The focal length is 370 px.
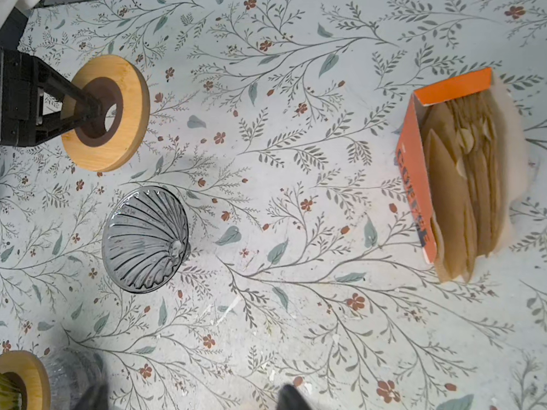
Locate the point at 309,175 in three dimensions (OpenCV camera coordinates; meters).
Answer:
(0.036, -0.032, 0.441)

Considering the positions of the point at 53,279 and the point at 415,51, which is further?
the point at 53,279

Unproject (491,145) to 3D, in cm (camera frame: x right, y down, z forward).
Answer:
(15.6, -4.3, 31.7)

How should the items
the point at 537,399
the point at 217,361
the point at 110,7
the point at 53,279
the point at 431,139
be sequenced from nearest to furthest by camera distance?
the point at 431,139, the point at 537,399, the point at 217,361, the point at 53,279, the point at 110,7

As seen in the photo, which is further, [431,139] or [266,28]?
[266,28]

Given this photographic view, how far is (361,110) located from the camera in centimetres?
44.6

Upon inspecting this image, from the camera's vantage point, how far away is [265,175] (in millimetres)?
454

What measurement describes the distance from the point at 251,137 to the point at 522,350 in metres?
0.32

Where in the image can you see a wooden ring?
(108, 121)

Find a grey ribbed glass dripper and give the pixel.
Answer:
(145, 238)

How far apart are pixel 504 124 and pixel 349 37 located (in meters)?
0.23

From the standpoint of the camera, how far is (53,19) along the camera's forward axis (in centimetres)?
64.2

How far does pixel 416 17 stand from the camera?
1.505ft

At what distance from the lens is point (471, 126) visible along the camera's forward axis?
0.31 metres

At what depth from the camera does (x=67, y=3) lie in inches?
25.26

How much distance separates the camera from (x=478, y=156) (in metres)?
0.32

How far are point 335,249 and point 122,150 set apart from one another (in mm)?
240

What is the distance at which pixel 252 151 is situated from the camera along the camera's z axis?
1.527 feet

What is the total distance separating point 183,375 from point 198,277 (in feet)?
0.34
